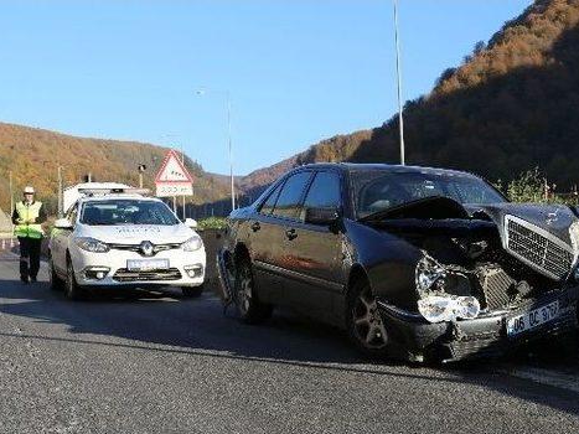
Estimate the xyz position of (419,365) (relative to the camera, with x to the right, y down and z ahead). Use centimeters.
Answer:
(93, 106, 681)

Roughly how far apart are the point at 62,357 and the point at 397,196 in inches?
117

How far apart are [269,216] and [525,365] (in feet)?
10.5

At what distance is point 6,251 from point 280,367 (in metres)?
34.4

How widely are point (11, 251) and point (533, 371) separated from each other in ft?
114

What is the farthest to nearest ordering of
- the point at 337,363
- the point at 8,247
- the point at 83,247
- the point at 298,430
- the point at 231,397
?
the point at 8,247, the point at 83,247, the point at 337,363, the point at 231,397, the point at 298,430

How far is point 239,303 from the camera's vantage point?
968 cm

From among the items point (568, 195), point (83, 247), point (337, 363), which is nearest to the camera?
point (337, 363)

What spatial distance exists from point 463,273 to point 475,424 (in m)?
1.56

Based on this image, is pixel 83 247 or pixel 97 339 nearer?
pixel 97 339

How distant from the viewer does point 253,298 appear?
30.7 feet

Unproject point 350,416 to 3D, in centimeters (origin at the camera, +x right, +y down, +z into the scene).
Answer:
(33, 109, 521)

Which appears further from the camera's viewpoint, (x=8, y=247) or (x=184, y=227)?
(x=8, y=247)

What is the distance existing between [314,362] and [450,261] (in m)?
1.33

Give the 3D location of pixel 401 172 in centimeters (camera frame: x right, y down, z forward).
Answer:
(95, -37, 811)

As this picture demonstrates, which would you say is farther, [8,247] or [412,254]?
[8,247]

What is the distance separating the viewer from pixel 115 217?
44.0 ft

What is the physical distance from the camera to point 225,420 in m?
5.10

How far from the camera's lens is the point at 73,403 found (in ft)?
18.3

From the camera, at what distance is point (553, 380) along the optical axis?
6.23m

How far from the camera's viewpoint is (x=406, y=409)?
5.36 meters

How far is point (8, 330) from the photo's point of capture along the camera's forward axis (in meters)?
9.06

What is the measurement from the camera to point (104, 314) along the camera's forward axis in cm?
1071
